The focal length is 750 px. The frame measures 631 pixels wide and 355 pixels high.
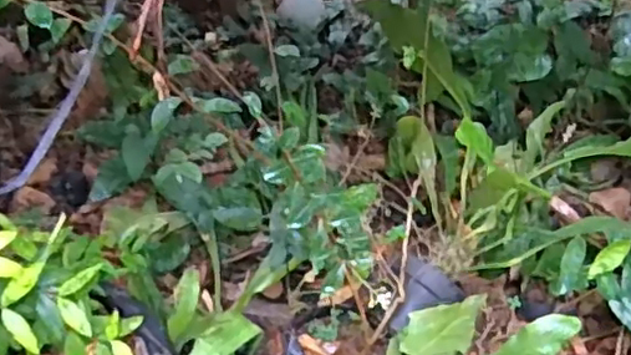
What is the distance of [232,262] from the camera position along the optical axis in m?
1.784

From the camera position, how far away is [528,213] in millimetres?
1647

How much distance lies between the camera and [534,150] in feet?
5.597

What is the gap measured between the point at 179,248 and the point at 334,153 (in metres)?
0.438

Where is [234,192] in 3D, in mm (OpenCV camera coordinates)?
(-179, 31, 1773)

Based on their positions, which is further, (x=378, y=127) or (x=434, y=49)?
(x=378, y=127)

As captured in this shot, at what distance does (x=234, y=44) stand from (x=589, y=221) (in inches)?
49.24

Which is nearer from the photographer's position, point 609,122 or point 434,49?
point 434,49

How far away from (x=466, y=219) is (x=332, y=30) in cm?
84.9

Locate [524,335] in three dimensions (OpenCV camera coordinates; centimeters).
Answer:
(35.8, 26.7, 127.0)

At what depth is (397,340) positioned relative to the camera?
1.454m

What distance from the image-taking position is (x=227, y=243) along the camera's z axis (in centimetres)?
183.6

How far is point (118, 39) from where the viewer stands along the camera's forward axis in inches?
39.14

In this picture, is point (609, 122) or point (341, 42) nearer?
point (609, 122)

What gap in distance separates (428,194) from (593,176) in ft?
1.460

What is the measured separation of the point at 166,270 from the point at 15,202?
17.78 inches

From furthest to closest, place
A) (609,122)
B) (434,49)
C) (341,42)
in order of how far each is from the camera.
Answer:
(341,42), (609,122), (434,49)

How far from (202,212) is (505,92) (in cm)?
84.6

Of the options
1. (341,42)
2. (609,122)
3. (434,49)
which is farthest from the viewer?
(341,42)

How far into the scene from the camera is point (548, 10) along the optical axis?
1910mm

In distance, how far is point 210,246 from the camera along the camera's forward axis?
1.704 m

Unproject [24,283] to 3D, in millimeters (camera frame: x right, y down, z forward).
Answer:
(-405, 146, 1135)

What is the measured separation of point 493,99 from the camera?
1944 millimetres
